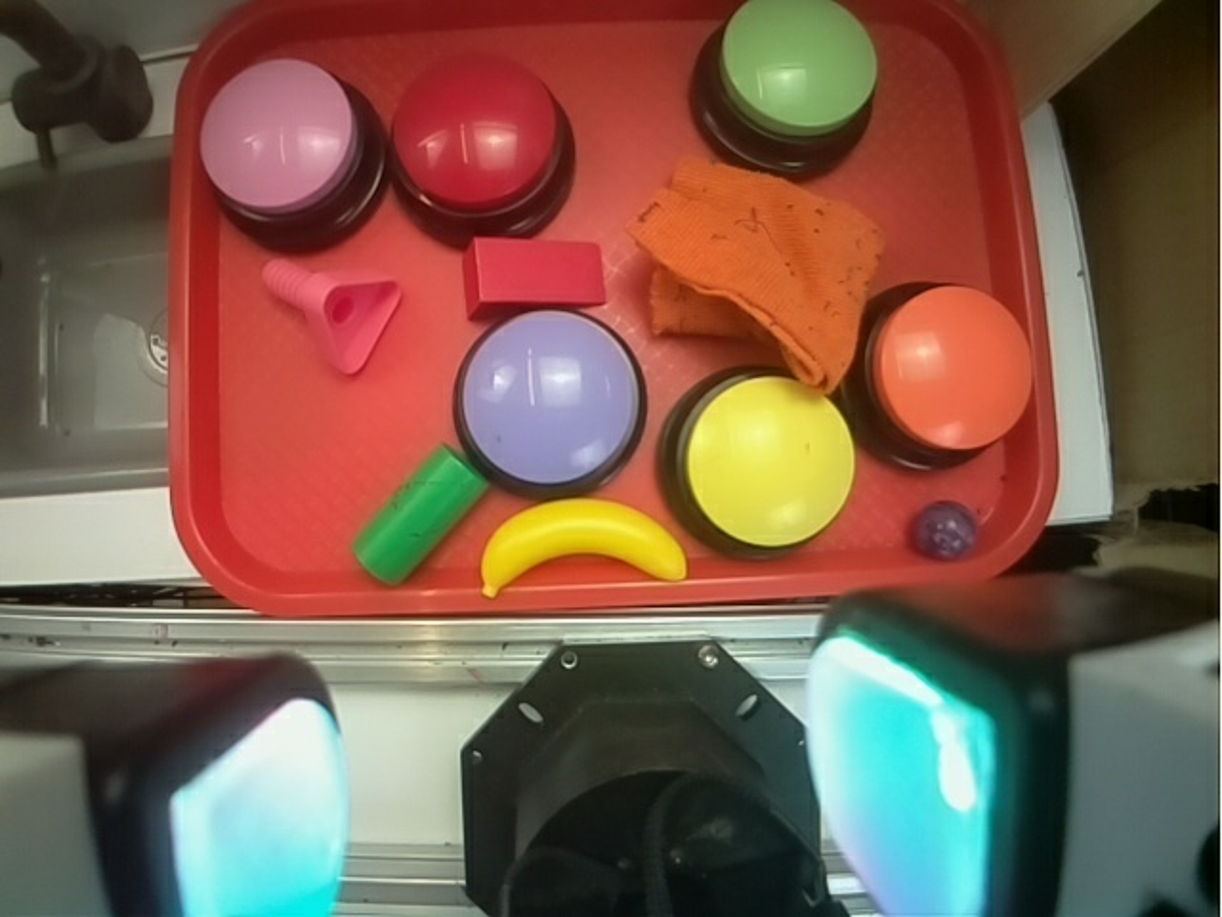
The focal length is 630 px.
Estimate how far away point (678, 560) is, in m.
0.271
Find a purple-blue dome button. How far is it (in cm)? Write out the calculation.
Position in the image: (550, 400)
Edge pixels: (455, 402), (640, 402)
Size in pixels = 640 − 455 = 185 px
Actual size ≈ 7.6 cm
Distance from the camera = focal length × actual size / size in pixels = 630 × 7.6 / 185 = 25.9 cm
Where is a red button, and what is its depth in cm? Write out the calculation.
Position in the image: (480, 140)
Edge pixels: (392, 136), (562, 136)
Size in pixels = 562 − 392 = 170 px
Actual size ≈ 7.4 cm
Distance from the camera = focal length × actual size / size in pixels = 630 × 7.4 / 170 = 27.4 cm
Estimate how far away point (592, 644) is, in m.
0.271
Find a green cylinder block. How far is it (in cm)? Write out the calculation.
Position in the image: (422, 512)
Edge pixels: (369, 571), (468, 463)
Size in pixels = √((468 − 369)² + (571 − 463)²) = 147 px
Actual size ≈ 6.1 cm
Distance from the camera = focal length × actual size / size in pixels = 630 × 6.1 / 147 = 26.1 cm
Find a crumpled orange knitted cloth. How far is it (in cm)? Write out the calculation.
Position in the image: (764, 258)
Edge pixels: (726, 335), (783, 180)
Size in pixels = √((783 − 726)² + (335 − 180)²) = 165 px
Actual size ≈ 7.3 cm
Distance from the camera = focal length × actual size / size in pixels = 630 × 7.3 / 165 = 27.9 cm
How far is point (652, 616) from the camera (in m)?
0.278
